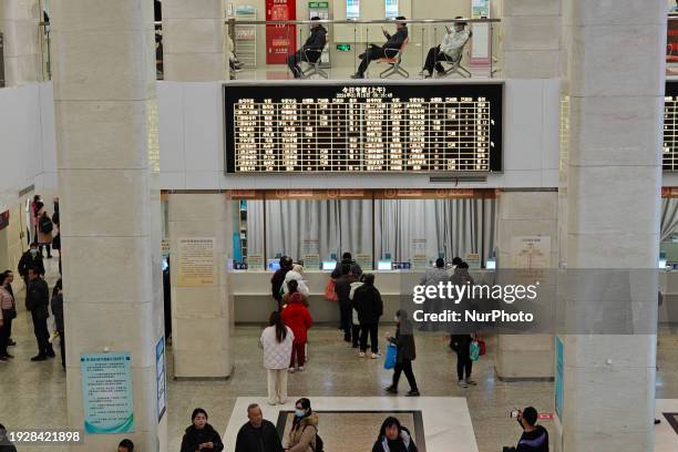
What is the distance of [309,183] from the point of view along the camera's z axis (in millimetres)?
13031

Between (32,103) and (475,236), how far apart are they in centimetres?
822

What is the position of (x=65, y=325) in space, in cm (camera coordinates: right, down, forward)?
(-228, 83, 927)

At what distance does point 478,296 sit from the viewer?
52.1 feet

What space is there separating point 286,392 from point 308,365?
5.49 ft

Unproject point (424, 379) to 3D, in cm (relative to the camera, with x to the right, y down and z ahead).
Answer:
(109, 194, 1404)

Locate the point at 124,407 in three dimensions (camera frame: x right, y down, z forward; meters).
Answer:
(-1.82, 1.54, 9.40)

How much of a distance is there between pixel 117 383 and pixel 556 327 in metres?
3.82

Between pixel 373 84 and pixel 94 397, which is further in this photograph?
pixel 373 84

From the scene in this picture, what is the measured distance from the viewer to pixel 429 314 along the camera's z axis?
16938 mm

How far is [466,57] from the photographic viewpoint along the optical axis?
13445 millimetres

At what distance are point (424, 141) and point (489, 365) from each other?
3491 mm

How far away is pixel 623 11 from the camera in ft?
29.0

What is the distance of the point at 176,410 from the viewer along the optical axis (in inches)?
502

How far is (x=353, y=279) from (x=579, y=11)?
8.02 m

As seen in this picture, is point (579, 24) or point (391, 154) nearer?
point (579, 24)

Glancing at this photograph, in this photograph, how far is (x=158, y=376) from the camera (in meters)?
9.67

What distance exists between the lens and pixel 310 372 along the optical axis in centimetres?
1432

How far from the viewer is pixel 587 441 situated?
9539mm

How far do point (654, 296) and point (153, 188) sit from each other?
432 centimetres

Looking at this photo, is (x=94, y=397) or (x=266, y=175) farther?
(x=266, y=175)
